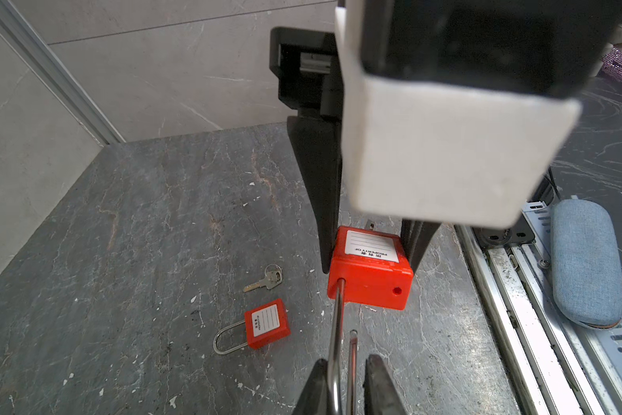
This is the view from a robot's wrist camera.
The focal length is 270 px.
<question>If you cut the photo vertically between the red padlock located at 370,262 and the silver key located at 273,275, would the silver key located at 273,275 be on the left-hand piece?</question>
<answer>yes</answer>
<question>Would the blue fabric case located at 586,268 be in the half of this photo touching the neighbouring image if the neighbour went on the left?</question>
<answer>no</answer>
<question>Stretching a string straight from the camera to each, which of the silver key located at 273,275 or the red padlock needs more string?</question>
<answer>the silver key</answer>
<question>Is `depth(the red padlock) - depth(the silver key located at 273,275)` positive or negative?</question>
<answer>negative</answer>
